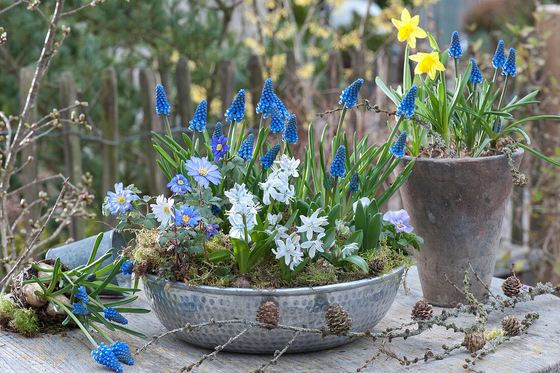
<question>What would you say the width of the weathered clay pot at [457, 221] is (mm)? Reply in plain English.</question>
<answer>The breadth of the weathered clay pot at [457, 221] is about 138 mm.</answer>
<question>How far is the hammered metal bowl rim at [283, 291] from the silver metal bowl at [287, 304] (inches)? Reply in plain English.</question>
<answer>Straight-line distance, the hammered metal bowl rim at [283, 291] to the silver metal bowl at [287, 304]: 0.7 in.</answer>
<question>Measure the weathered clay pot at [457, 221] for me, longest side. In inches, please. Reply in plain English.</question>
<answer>The longest side of the weathered clay pot at [457, 221] is approximately 8.2 in.</answer>
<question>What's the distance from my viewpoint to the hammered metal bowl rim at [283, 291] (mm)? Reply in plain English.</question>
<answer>The hammered metal bowl rim at [283, 291] appears at a camera distance of 982 mm.</answer>
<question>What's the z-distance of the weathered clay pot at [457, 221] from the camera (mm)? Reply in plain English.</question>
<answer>In camera coordinates, the weathered clay pot at [457, 221] has a depth of 1163 mm.</answer>
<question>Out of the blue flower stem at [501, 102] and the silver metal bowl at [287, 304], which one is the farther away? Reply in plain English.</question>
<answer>Of the blue flower stem at [501, 102] and the silver metal bowl at [287, 304], the camera is farther from the blue flower stem.</answer>
